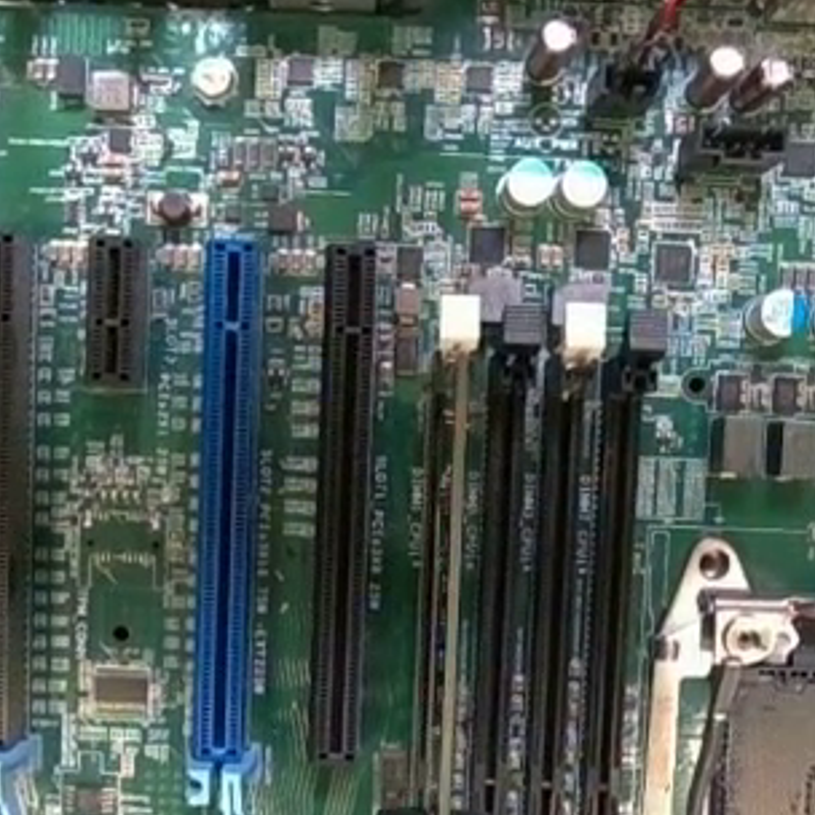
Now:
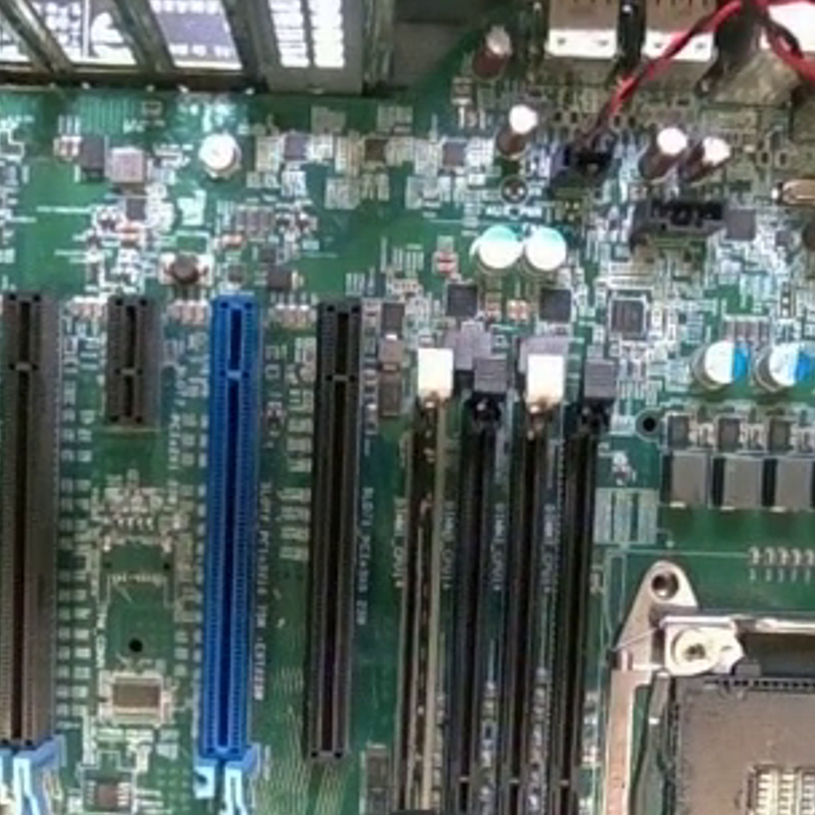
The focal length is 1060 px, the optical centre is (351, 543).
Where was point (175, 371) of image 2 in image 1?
[165, 324]
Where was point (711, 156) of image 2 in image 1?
[771, 79]
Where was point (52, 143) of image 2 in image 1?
[25, 66]
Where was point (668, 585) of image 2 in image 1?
[717, 565]
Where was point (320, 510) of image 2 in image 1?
[328, 481]
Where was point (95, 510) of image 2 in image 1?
[74, 481]
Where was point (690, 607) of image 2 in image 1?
[741, 589]
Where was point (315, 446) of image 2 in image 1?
[322, 408]
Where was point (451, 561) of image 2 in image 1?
[475, 538]
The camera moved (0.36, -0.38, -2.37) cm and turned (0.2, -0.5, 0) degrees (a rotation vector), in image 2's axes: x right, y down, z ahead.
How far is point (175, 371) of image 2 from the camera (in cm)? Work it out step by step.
In image 1: (165, 324)
Lens distortion: small
Corrected for the turn = (165, 324) rotated by (-0.2, 0.5, 0) degrees = (175, 328)
Parallax in y = 328 − 371 = -43 px
Pixels from centre = 328 − 543 = -215 px
Depth = (focal length × move down − pixels from centre × move ahead) ÷ parallax = (1060 × (-0.38) − (-215) × (-2.37)) ÷ (-43) = (-402.8 − 509.55) ÷ (-43) = -912.35 ÷ (-43) = 21.2 cm
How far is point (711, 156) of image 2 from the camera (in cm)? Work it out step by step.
In image 1: (771, 79)
Lens distortion: small
Corrected for the turn = (771, 79) rotated by (-0.2, 0.5, 0) degrees = (781, 82)
Parallax in y = 82 − 156 = -74 px
Pixels from centre = 82 − 543 = -461 px
Depth = (focal length × move down − pixels from centre × move ahead) ÷ parallax = (1060 × (-0.38) − (-461) × (-2.37)) ÷ (-74) = (-402.8 − 1092.57) ÷ (-74) = -1495.37 ÷ (-74) = 20.2 cm
